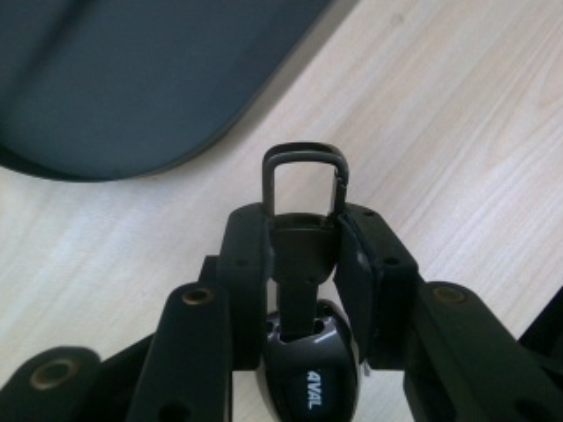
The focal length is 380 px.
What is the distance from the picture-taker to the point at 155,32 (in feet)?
0.539

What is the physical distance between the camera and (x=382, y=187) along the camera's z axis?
0.603 ft

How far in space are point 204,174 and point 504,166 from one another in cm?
14.5

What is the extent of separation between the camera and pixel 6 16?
15.5 centimetres

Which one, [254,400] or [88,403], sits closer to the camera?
[88,403]

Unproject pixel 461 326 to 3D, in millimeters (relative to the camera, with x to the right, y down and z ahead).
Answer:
(30, 19, 65)

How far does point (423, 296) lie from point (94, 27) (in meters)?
0.168

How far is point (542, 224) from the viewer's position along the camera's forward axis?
0.640 feet

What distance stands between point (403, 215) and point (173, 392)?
0.157 m

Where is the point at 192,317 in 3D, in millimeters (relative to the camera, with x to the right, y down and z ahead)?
(-15, 18, 65)

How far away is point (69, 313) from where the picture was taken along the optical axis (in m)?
0.170

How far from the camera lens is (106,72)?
16.3 cm

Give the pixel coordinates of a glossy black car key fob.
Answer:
(308, 361)

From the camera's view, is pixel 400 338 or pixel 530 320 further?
pixel 530 320

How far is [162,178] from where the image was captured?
171mm

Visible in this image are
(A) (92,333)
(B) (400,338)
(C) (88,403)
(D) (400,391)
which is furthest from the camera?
(D) (400,391)

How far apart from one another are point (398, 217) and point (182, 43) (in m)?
0.128

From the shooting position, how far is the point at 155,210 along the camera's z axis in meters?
0.171
